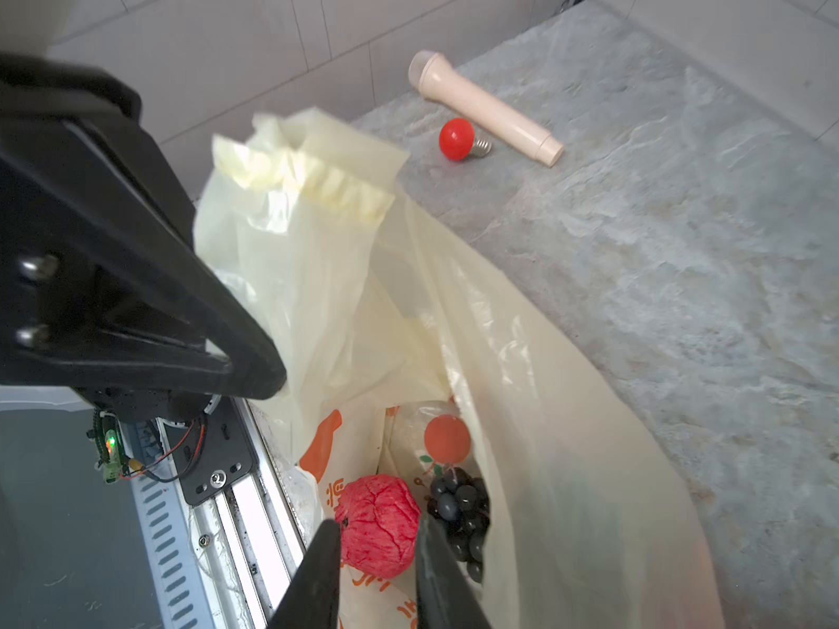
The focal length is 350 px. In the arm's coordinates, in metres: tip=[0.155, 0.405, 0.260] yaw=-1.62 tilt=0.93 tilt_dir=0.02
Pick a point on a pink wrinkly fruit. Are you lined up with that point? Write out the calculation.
Pink wrinkly fruit: at (377, 549)
Where the gripper would land if it went straight down: (399, 525)
Error right in the picture: about -0.015 m
Error up in the picture: about -0.015 m
Picture right, in the arm's axes = (cos(yaw), sin(yaw)) = (cos(-1.62), sin(-1.62)) = (-0.049, -0.999)
Picture up, in the arm's axes = (-sin(yaw), cos(yaw)) = (0.999, -0.049)
Move = error right * picture right + error up * picture up = -0.015 * (-0.049, -0.999) + (-0.015) * (0.999, -0.049) = (-0.014, 0.016) m
Goal = tip + move = (0.155, 0.405) + (-0.014, 0.016) = (0.141, 0.421) m
Length of the move = sqrt((-0.014)^2 + 0.016^2) = 0.021 m
Lined up (within 0.02 m)? 0.021 >= 0.02, so no
